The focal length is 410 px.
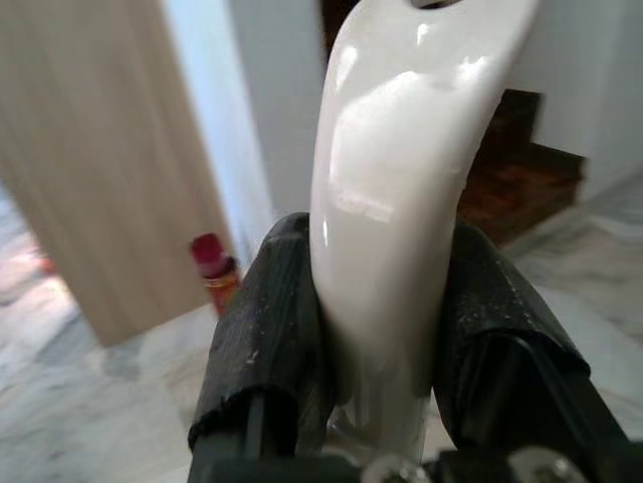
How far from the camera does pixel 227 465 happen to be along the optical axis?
2.85 inches

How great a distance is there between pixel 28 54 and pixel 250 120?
525 mm

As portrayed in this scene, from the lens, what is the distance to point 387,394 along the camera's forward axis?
0.228 ft

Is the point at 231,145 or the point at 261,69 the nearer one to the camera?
the point at 261,69

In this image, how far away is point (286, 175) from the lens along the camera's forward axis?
736mm

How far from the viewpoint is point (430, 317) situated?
64mm

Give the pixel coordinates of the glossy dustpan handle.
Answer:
[392,212]

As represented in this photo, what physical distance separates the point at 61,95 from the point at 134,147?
172 millimetres

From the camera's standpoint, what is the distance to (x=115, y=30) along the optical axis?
2.803 feet

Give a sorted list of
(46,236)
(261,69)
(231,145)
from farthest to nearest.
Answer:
(46,236) > (231,145) > (261,69)

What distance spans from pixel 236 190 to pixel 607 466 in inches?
33.88

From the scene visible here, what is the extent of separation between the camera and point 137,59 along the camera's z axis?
0.890m

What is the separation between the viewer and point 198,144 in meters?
1.032

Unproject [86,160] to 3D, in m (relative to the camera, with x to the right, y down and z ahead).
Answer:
(-0.538, -0.172, 0.933)

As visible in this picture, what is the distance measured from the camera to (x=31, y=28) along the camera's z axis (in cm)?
80.7

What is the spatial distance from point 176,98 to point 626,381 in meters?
1.176

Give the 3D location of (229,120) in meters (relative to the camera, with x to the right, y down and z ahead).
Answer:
(-0.170, -0.213, 0.752)

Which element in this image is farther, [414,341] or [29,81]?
[29,81]
